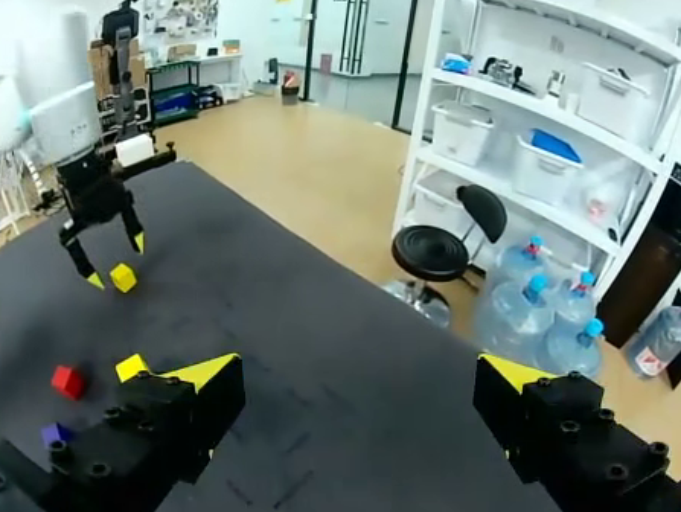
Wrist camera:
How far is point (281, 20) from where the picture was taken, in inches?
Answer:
Approx. 139.2 inches.
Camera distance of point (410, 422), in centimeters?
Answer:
Approx. 32.9 centimeters.
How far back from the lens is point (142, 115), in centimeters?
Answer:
Approx. 307.9 centimeters.
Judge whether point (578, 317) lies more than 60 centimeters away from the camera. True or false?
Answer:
True.
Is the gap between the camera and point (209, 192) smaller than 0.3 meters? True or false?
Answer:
False.
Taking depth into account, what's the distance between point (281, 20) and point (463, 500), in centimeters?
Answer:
Approx. 490.6 centimeters.
